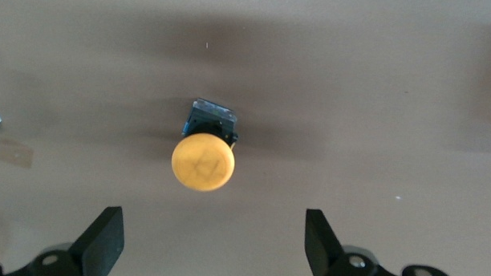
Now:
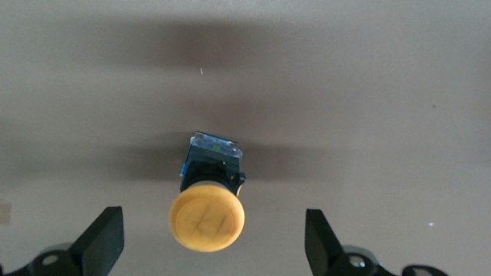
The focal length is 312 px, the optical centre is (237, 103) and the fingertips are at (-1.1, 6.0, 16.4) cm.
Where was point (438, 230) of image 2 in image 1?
[404, 203]
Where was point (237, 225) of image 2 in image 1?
[228, 169]
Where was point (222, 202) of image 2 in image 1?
[217, 148]
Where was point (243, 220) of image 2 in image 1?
[233, 165]
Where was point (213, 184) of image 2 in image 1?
[210, 135]
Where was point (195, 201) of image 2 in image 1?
[194, 146]
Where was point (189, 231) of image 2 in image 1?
[188, 171]
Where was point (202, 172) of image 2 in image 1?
[201, 128]
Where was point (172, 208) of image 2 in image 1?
[175, 150]
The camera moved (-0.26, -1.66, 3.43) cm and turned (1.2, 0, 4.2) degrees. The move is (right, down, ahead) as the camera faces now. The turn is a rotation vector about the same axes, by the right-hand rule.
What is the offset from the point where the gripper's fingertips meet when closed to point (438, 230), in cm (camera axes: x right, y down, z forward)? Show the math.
Same point in image 1: (404, 203)
Lens distortion: small
Corrected for the turn = (404, 203) rotated by (-1.2, 0, -4.2) degrees = (412, 198)
Disparity in y = 198 - 230 = -32 px
Pixels from centre = 198 - 103 = 95 px
Depth = (focal length · move down - pixels from centre · move ahead) / disparity = (312 · (-1.66) - 95 · 3.43) / (-32) = (-517.92 - 325.85) / (-32) = -843.77 / (-32) = 26.4 cm
Right of the camera ≈ 17.2 cm
Down from the camera ≈ 10.9 cm
Offset = (right, down, depth) - fingertips = (17.2, 10.9, 26.4) - (-1.1, 6.0, 16.4) = (18.3, 4.9, 10.0) cm
Between the fingers? no
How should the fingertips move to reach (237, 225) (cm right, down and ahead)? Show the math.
Same point in image 1: (228, 169)
Lens distortion: small
Corrected for the turn = (228, 169) rotated by (-1.2, 0, -4.2) degrees = (233, 176)
Disparity in y = 176 - 225 = -49 px
Pixels from centre = 176 - 103 = 73 px
Depth = (focal length · move down - pixels from centre · move ahead) / disparity = (312 · (-1.66) - 73 · 3.43) / (-49) = (-517.92 - 250.39) / (-49) = -768.31 / (-49) = 15.7 cm
Right of the camera = (x - centre x) · depth / focal length = (237 - 237) · 15.7 / 312 = 0.0 cm
Down from the camera = (y - centre y) · depth / focal length = (225 - 103) · 15.7 / 312 = 6.1 cm
Offset = (right, down, depth) - fingertips = (0.0, 6.1, 15.7) - (-1.1, 6.0, 16.4) = (1.1, 0.1, -0.7) cm
Between the fingers? yes
